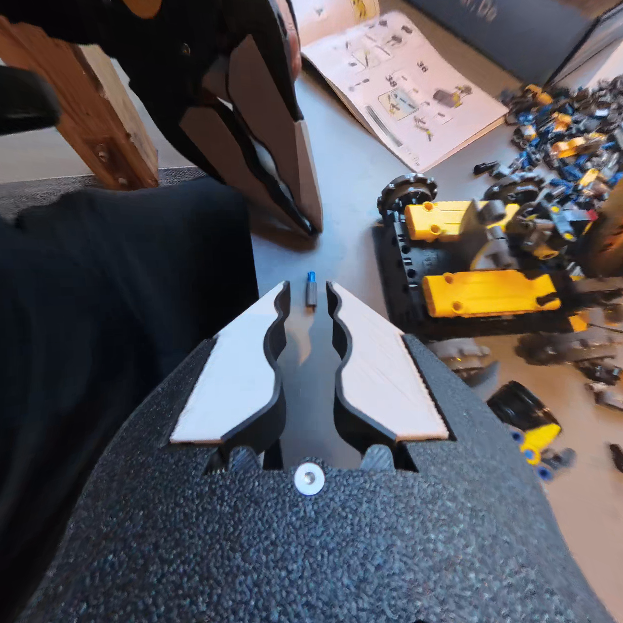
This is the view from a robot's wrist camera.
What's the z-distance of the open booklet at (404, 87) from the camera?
25 centimetres
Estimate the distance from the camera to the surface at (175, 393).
7 centimetres
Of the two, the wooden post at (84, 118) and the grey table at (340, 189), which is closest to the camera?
the grey table
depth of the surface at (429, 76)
25 centimetres
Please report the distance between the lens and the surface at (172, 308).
25 centimetres
